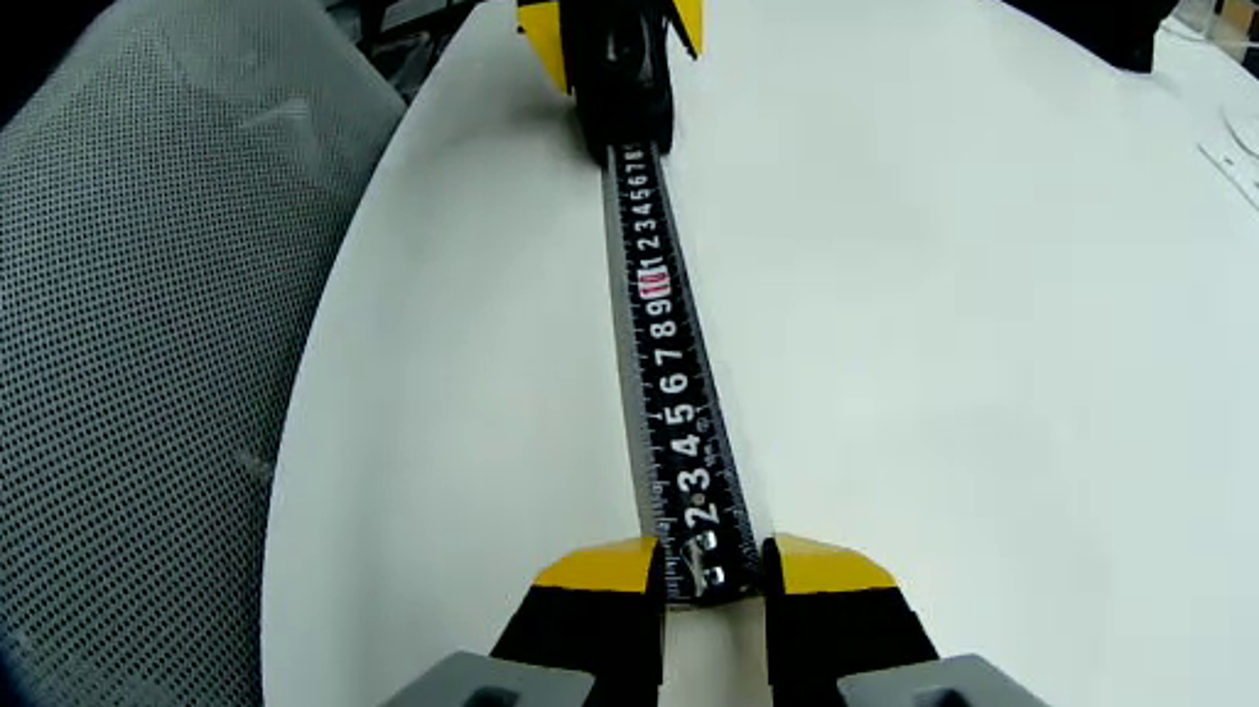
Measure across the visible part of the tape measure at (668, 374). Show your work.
True span ≈ 2.5 cm
Edge pixels: (624, 386), (707, 365)
Apparent span = √((707 - 624)² + (386 - 365)²) = 86 px
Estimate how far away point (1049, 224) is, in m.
0.202
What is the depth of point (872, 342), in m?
0.168
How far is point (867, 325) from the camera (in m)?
0.172
